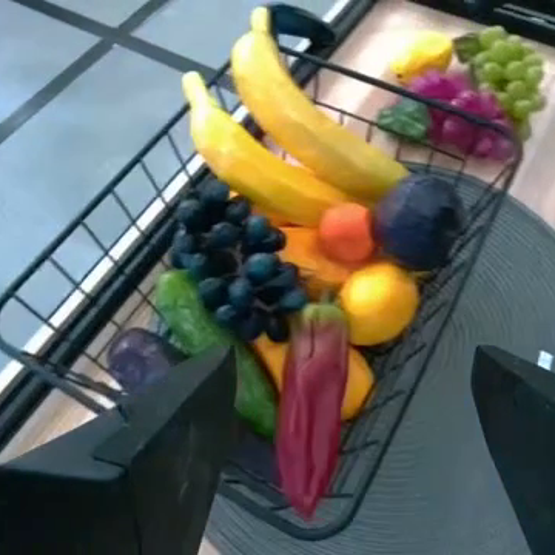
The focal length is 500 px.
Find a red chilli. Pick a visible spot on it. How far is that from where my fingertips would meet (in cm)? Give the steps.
Where the fingertips would meet: pixel (365, 370), depth ≈ 11.0 cm
Red chilli: pixel (315, 404), depth ≈ 29.4 cm
Forward = object depth − fingertip depth = 29.4 − 11.0 = 18.4 cm
Right of the fingertips ≈ -1.3 cm
Down from the fingertips ≈ 5.3 cm
Distance = √(forward² + right² + down²) = √(18.4² + (-1.3)² + 5.3²) = 19.2 cm
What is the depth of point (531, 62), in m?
0.474
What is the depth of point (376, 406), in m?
0.351
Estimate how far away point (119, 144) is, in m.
1.639
